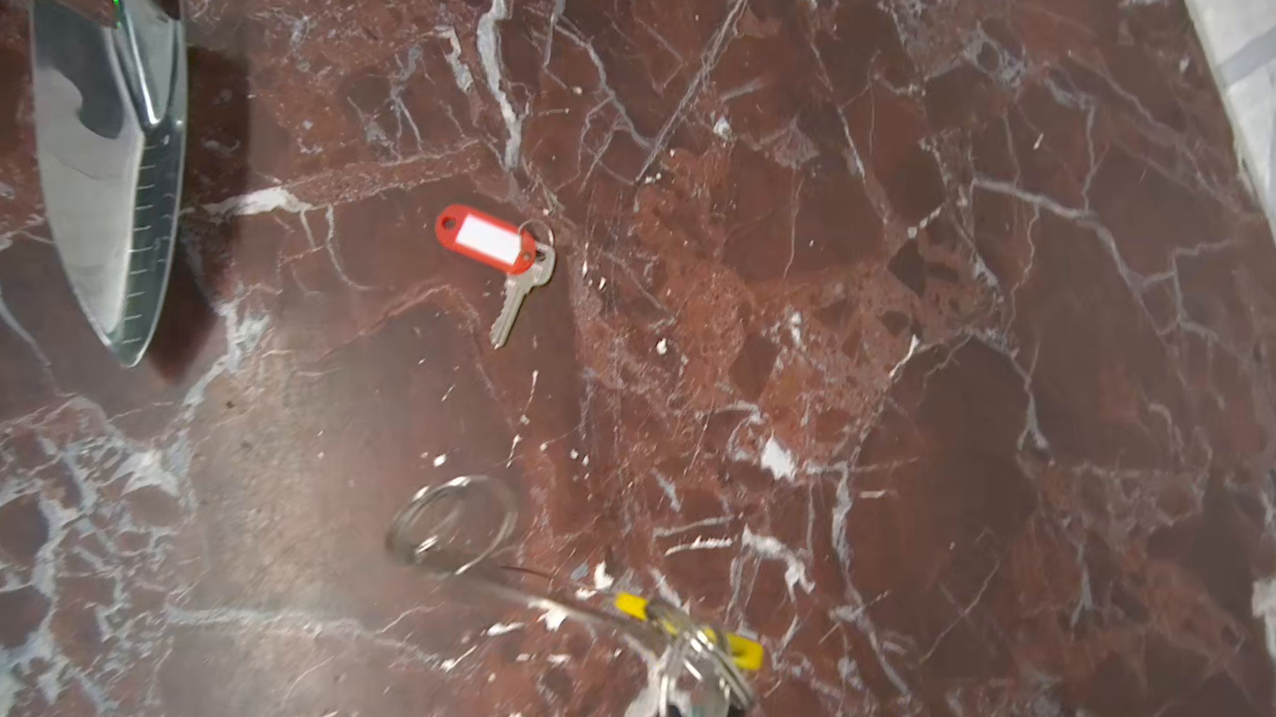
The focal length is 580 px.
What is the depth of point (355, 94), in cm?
28.7
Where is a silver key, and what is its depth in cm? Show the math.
Position in the image: (520, 281)
Opposite edges: (490, 331), (551, 244)
Size in the image = √((551 − 490)² + (331 − 244)²) = 106 px
Real size ≈ 5.0 cm
Distance from the camera = focal length × real size ÷ size in the image = 580 × 5.0 ÷ 106 = 27.4 cm
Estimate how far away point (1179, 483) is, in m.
0.33
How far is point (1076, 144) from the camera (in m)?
0.37
